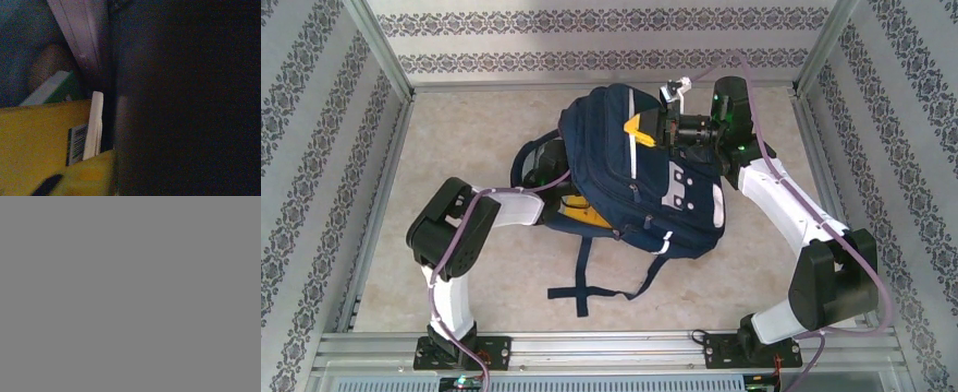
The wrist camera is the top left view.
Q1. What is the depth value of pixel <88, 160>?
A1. About 7.5 cm.

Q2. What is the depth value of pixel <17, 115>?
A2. About 7.6 cm.

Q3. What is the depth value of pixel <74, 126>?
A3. About 12.2 cm.

